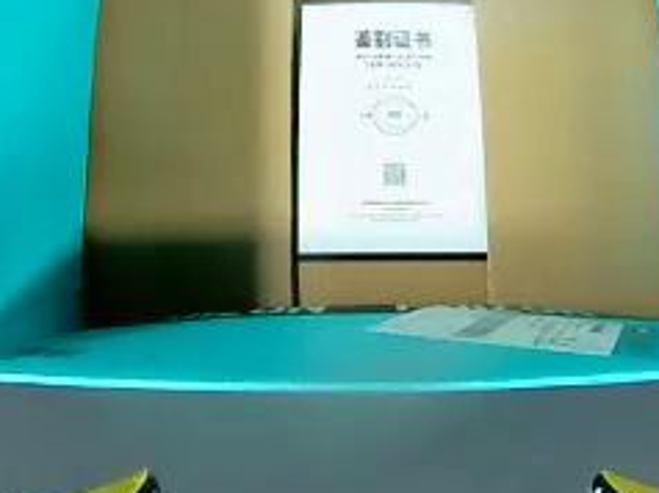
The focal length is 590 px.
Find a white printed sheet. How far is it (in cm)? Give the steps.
Position in the image: (394, 123)
Endpoints: (297, 130), (480, 130)
Size in the image = 480 − 297 = 183 px
Actual size ≈ 11.2 cm
Distance from the camera = focal length × actual size ÷ size in the image = 590 × 11.2 ÷ 183 = 36.1 cm
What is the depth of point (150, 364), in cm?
21.6
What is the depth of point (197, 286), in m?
0.346
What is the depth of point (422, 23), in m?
0.347
